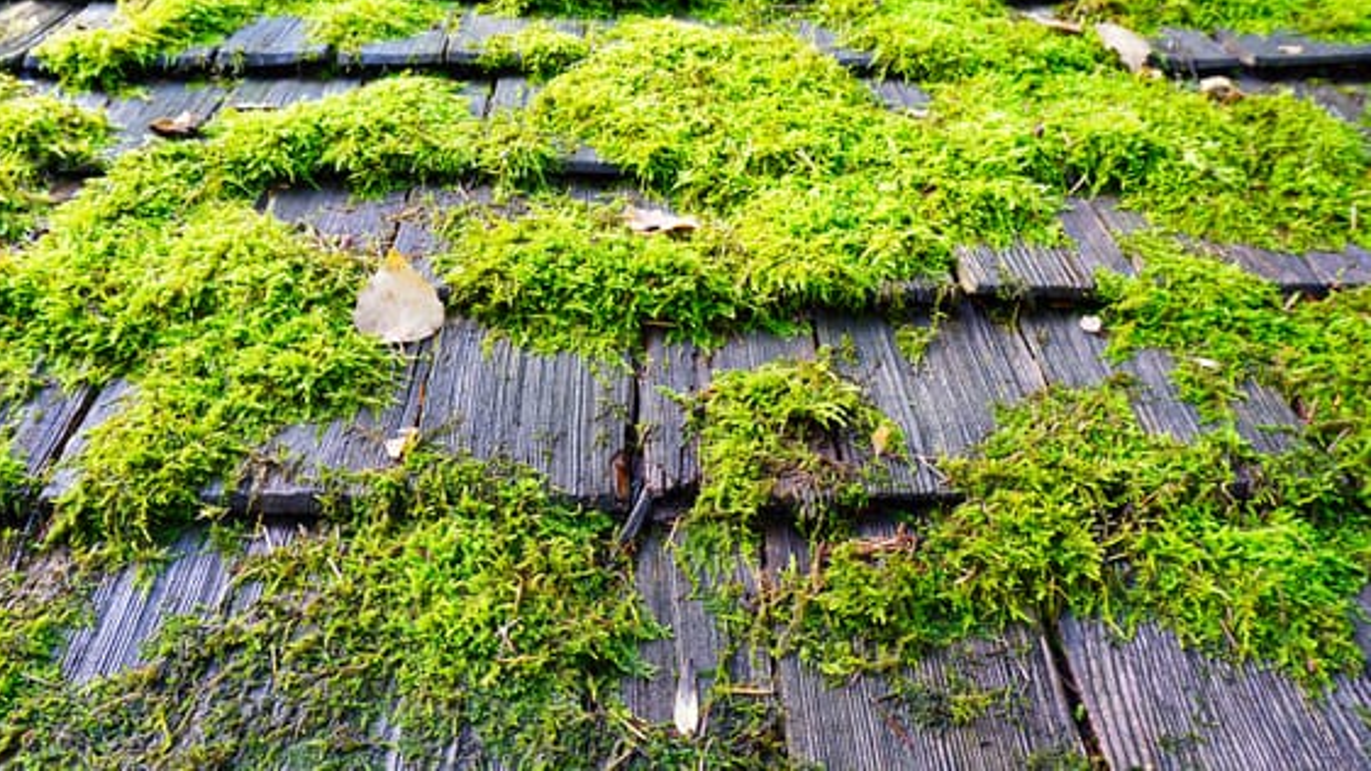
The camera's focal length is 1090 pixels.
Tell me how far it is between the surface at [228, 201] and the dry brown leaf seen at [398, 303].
Approximately 168 millimetres
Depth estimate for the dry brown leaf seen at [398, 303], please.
Approximately 660 millimetres
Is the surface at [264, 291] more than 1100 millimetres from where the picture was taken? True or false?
False
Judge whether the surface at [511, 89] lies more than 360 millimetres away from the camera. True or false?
True
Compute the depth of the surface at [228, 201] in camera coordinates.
Approximately 737 millimetres
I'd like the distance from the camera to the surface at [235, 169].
Approximately 756 millimetres
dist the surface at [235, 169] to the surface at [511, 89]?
Approximately 214 millimetres
